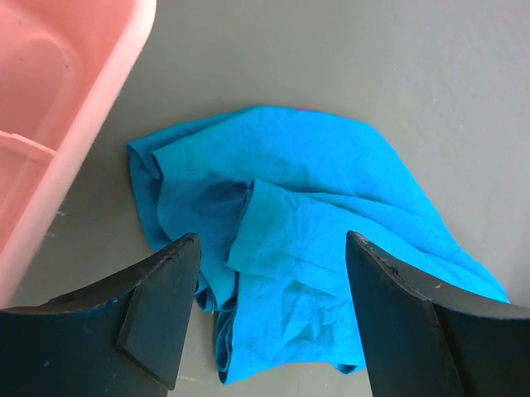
**Question:** Still short of the cloth located at (271, 184) after the jaws advance 10 cm straight ahead? (Y/N)
**Answer:** N

